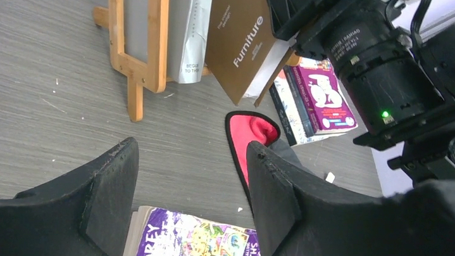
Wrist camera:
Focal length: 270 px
### What's the horizontal offset of the wooden rack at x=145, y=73 from the tool tip in this view? Reply in plain English.
I'd say 7 cm left.

### Camera distance of the wooden rack? Reply in plain English.
38 cm from the camera.

